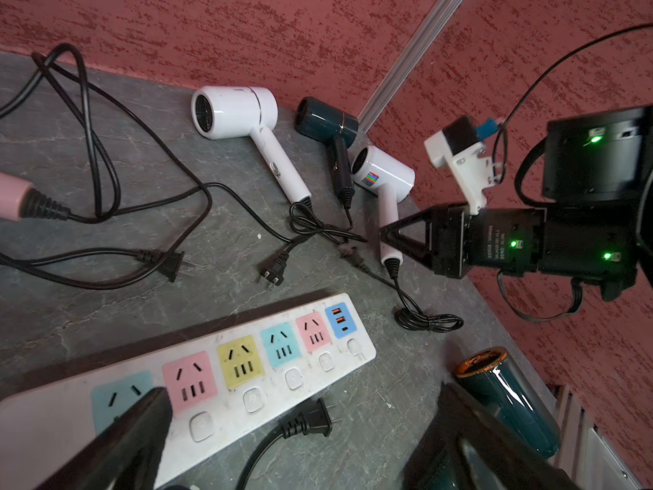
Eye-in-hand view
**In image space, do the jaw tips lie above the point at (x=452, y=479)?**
Yes

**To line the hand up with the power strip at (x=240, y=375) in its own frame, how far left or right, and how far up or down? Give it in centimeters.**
Left 5 cm, then down 11 cm

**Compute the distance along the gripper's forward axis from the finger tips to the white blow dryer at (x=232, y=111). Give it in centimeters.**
36 cm

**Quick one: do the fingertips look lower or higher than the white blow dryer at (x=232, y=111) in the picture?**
Lower

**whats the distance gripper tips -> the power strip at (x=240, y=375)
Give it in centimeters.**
15 cm

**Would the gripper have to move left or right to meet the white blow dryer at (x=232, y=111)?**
Left

